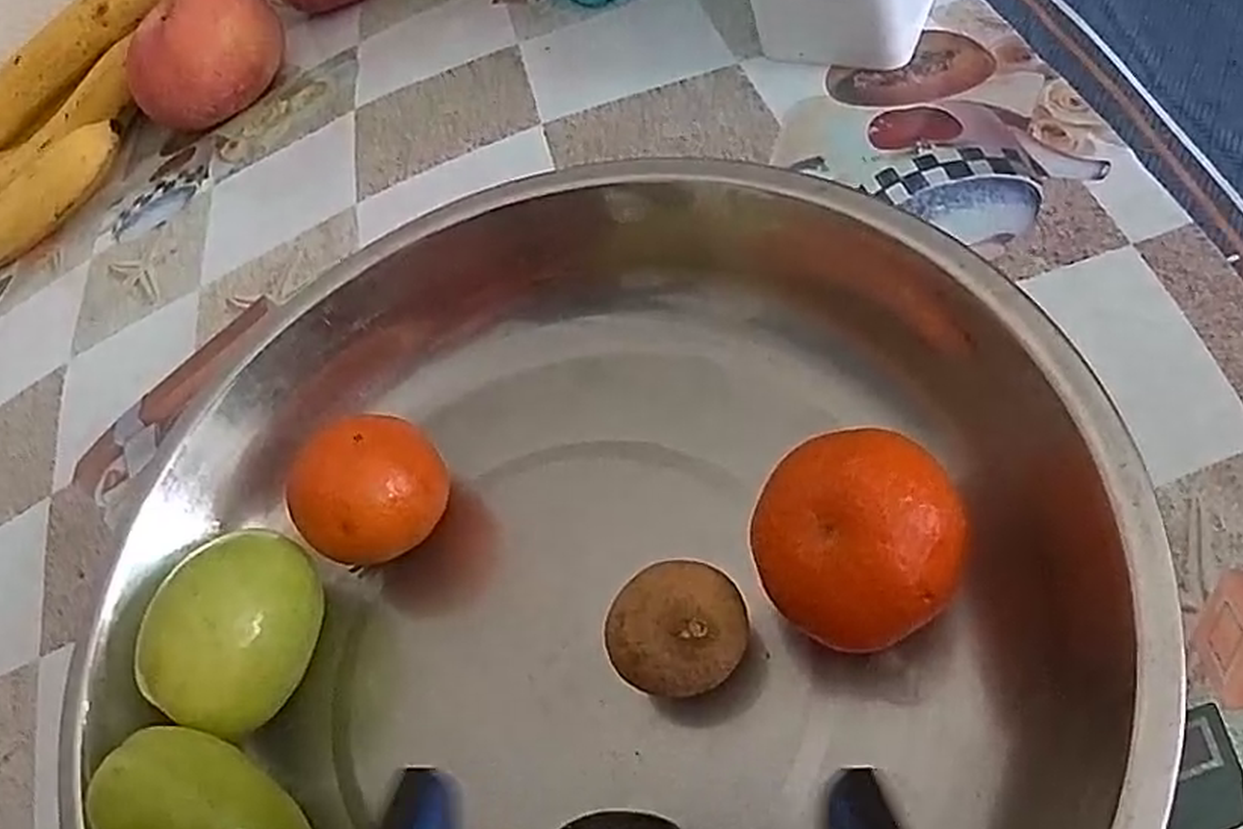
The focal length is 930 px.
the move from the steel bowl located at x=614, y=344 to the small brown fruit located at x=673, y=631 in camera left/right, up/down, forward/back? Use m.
0.012 m to the right, 0.065 m down, 0.057 m back.

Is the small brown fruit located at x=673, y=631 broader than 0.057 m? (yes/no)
No.

